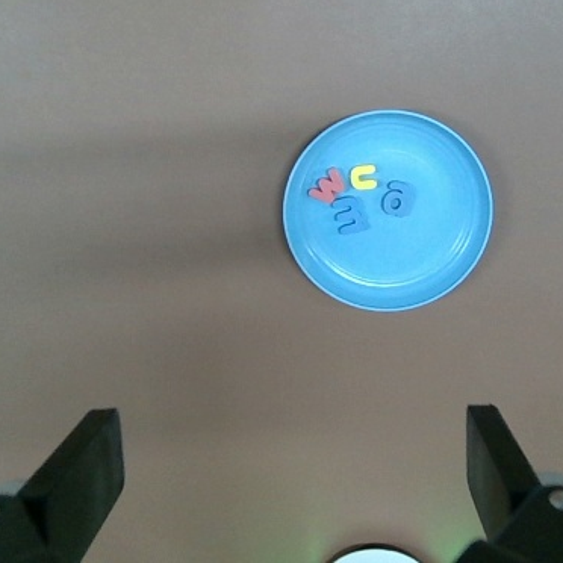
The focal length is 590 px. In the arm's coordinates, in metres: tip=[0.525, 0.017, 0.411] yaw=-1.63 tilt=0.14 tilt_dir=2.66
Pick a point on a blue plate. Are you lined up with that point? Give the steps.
Blue plate: pixel (386, 195)
Going straight down, the gripper lands at: (344, 160)
Offset right in the picture ≈ 0.041 m
Offset up in the picture ≈ -0.035 m
Picture right, in the arm's axes = (cos(yaw), sin(yaw)) = (cos(-1.63), sin(-1.63)) = (-0.059, -0.998)
Picture up, in the arm's axes = (-sin(yaw), cos(yaw)) = (0.998, -0.059)
Move = offset right × picture right + offset up × picture up = 0.041 × (-0.059, -0.998) + (-0.035) × (0.998, -0.059) = (-0.037, -0.039) m
Goal = tip + move = (0.525, 0.017) + (-0.037, -0.039) = (0.488, -0.022) m
Distance to move = √((-0.037)² + (-0.039)²) = 0.054 m
Lined up (within 0.02 m)? 0.054 ≥ 0.02, so no
